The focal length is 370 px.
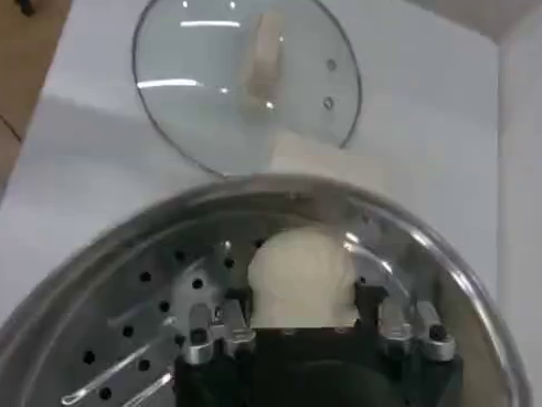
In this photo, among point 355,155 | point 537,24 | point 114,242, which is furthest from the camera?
point 537,24

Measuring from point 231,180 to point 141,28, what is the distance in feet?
1.113

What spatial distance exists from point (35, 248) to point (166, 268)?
19.8 centimetres

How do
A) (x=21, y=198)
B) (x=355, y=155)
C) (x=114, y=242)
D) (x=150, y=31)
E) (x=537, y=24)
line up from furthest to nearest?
1. (x=537, y=24)
2. (x=150, y=31)
3. (x=21, y=198)
4. (x=355, y=155)
5. (x=114, y=242)

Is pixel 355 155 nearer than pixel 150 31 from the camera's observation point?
Yes

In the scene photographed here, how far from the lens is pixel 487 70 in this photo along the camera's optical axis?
0.562 meters

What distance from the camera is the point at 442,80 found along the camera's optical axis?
53.3cm

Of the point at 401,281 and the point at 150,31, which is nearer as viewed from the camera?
the point at 401,281

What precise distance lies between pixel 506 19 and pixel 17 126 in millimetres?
1195

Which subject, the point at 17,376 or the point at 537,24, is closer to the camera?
the point at 17,376

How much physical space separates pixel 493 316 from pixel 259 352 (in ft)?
0.551

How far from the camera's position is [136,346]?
0.223 metres

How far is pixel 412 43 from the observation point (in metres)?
0.537

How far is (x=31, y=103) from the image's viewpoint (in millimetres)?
1077

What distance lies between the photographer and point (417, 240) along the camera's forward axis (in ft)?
0.720

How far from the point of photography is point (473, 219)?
19.18 inches

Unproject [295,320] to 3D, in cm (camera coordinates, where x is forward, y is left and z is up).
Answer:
(19.8, -1.3, -6.4)

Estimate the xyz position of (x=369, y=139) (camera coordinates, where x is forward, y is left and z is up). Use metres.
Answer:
(0.473, -0.129, 0.082)

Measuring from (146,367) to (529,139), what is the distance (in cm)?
55.4

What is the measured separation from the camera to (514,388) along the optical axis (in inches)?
8.08

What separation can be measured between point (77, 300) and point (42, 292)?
54 millimetres

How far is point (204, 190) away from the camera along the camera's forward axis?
0.189m

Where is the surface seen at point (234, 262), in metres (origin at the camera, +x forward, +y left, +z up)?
(0.250, 0.024, -0.040)
